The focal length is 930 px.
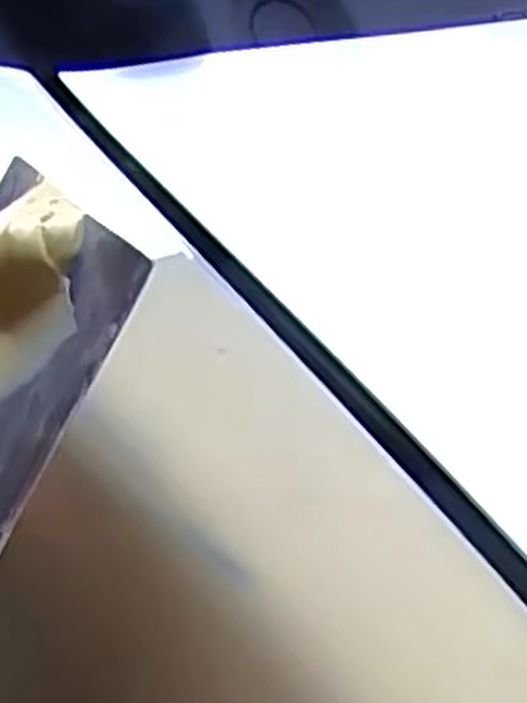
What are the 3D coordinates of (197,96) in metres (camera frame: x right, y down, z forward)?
(-0.025, -0.102, 0.384)

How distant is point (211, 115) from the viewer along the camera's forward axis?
1.321 feet

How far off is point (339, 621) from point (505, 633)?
40 mm

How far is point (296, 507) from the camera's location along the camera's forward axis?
0.771ft

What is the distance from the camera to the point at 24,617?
0.273 meters

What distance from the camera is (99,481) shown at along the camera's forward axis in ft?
0.825

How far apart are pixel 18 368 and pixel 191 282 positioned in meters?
0.093

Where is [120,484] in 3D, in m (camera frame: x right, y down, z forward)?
(-0.036, 0.035, 0.248)

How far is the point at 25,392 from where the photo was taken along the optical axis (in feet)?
0.633

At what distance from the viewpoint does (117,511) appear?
0.249m

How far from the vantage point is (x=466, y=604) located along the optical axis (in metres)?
0.223

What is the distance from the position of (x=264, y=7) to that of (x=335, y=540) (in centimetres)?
26.0

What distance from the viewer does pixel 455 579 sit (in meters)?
0.227

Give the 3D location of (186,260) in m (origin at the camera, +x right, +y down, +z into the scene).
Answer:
(-0.023, -0.027, 0.289)

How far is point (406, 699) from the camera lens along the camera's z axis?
212 mm

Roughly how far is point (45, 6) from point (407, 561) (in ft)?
0.814

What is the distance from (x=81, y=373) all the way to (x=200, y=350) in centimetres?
8.3
